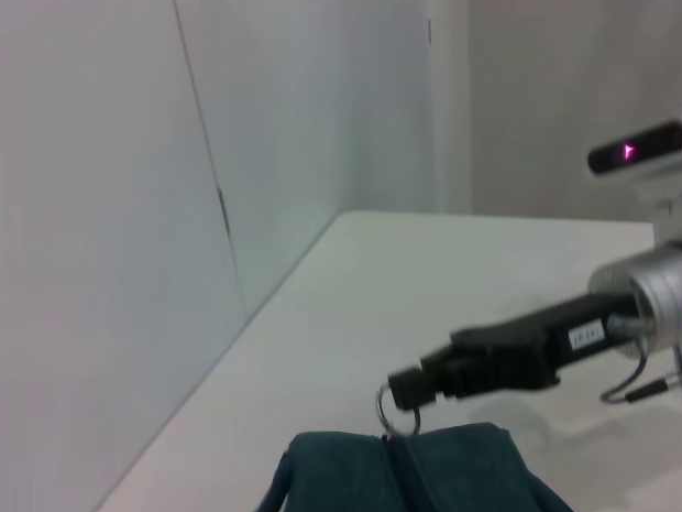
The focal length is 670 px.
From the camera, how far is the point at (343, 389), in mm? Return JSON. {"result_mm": 545}
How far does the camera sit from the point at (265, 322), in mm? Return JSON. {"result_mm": 644}
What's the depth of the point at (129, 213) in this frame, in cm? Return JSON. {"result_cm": 47.0}
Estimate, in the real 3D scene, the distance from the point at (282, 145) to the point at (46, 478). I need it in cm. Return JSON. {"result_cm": 37.2}
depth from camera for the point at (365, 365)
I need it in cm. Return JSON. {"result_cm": 56.9}
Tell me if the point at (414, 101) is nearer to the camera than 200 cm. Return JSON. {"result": true}
